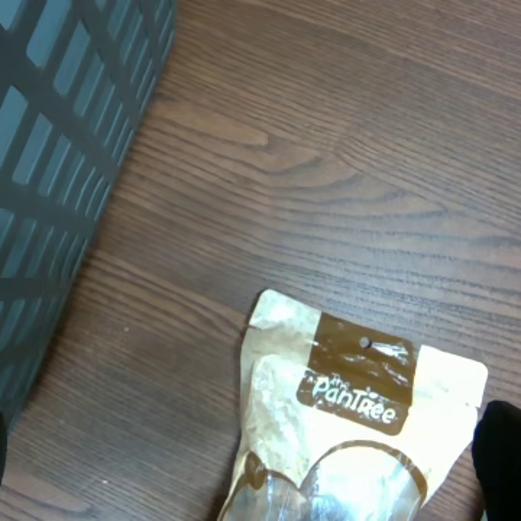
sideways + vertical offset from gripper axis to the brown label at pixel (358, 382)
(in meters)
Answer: right 0.087, then down 0.130
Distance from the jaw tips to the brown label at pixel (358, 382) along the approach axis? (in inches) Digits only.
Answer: 6.5
